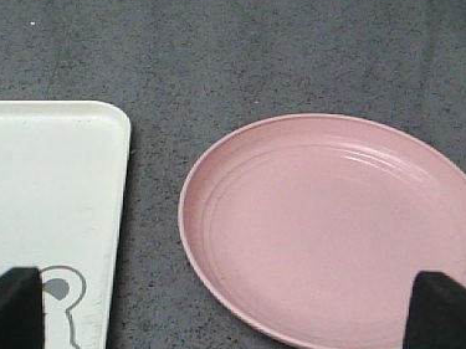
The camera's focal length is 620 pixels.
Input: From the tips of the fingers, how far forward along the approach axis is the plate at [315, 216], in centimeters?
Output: 27.2 cm
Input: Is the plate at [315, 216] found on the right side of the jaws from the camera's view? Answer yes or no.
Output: yes
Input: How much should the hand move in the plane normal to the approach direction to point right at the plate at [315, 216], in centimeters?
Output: right 5.9 cm; down 11.4 cm
